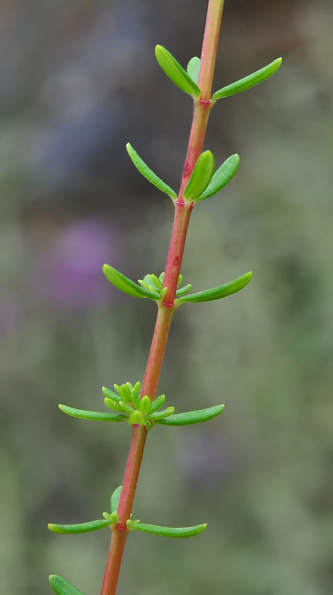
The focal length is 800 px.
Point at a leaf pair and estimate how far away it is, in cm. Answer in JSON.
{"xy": [151, 417], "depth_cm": 8.0}
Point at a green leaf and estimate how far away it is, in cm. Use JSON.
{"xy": [169, 530], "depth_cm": 8.2}
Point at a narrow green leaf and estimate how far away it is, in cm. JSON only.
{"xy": [218, 290], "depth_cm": 8.1}
